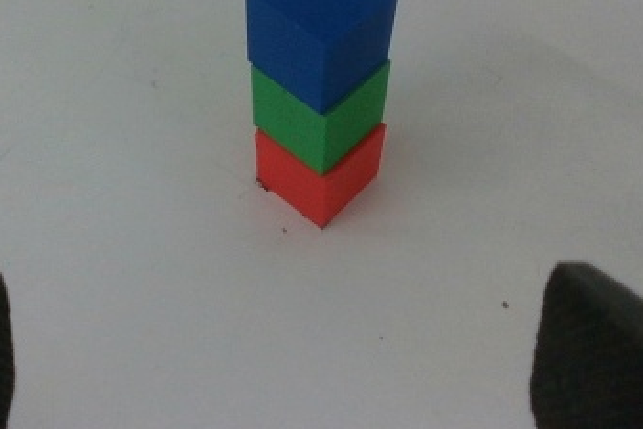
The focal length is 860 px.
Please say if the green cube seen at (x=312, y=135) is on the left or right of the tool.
right

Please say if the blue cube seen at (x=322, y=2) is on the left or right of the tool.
right

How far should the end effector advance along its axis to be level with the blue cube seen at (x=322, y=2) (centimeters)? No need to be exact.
27

